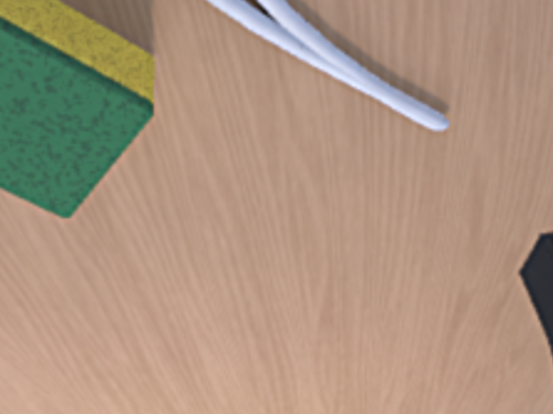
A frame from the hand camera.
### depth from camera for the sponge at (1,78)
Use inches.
Close to 5.8 in.

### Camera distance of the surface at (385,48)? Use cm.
About 20.3 cm from the camera.

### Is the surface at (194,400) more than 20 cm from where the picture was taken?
Yes.

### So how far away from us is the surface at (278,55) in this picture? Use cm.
About 19.8 cm.

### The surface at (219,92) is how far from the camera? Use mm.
That's 205 mm.

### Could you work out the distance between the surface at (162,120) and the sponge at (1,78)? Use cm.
Looks like 7.2 cm.

